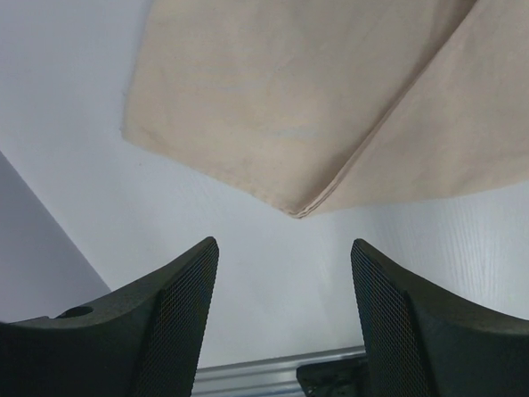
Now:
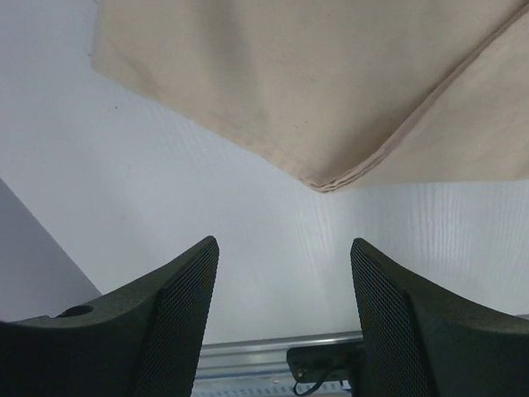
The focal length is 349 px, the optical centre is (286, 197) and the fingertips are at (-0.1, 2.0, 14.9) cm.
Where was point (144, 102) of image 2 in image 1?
[160, 160]
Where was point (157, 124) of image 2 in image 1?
[170, 174]
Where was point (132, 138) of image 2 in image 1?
[152, 186]
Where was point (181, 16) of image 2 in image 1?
[181, 98]
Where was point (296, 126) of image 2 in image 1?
[272, 168]
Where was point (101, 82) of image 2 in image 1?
[129, 147]
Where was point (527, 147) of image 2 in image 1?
[454, 169]
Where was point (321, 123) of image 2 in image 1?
[290, 164]
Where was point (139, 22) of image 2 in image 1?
[153, 105]
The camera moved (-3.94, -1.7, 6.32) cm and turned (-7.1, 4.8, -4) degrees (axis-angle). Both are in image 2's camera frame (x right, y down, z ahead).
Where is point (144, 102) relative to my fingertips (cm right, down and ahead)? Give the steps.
Same point in image 1: (160, 160)
Lens distortion: small
Corrected for the turn = (160, 160) rotated by (7.1, -4.8, 4) degrees = (127, 103)
Disparity in x = 127 - 144 = -17 px
Pixels from centre = 127 - 286 = -159 px
Depth = (focal length * move right - pixels from centre * move ahead) / disparity = (349 * (-3.94) - (-159) * 6.32) / (-17) = (-1375.06 - (-1004.88)) / (-17) = -370.18 / (-17) = 21.8 cm
Right of the camera = (x - centre x) * depth / focal length = (144 - 286) * 21.8 / 349 = -8.9 cm
Down from the camera = (y - centre y) * depth / focal length = (102 - 197) * 21.8 / 349 = -5.9 cm
Offset = (right, down, depth) - fingertips = (-8.9, -5.9, 21.8) - (-0.1, 2.0, 14.9) = (-8.8, -7.9, 6.9) cm
If I closed now, would that point be between the fingertips? no
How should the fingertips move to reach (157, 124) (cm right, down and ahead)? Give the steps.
Same point in image 1: (170, 174)
Lens distortion: small
Corrected for the turn = (170, 174) rotated by (7.1, -4.8, 4) degrees = (138, 119)
Disparity in x = 138 - 157 = -19 px
Pixels from centre = 138 - 286 = -148 px
Depth = (focal length * move right - pixels from centre * move ahead) / disparity = (349 * (-3.94) - (-148) * 6.32) / (-19) = (-1375.06 - (-935.36)) / (-19) = -439.7 / (-19) = 23.1 cm
Right of the camera = (x - centre x) * depth / focal length = (157 - 286) * 23.1 / 349 = -8.5 cm
Down from the camera = (y - centre y) * depth / focal length = (124 - 197) * 23.1 / 349 = -4.8 cm
Offset = (right, down, depth) - fingertips = (-8.5, -4.8, 23.1) - (-0.1, 2.0, 14.9) = (-8.4, -6.8, 8.2) cm
If I closed now, would that point be between the fingertips? no
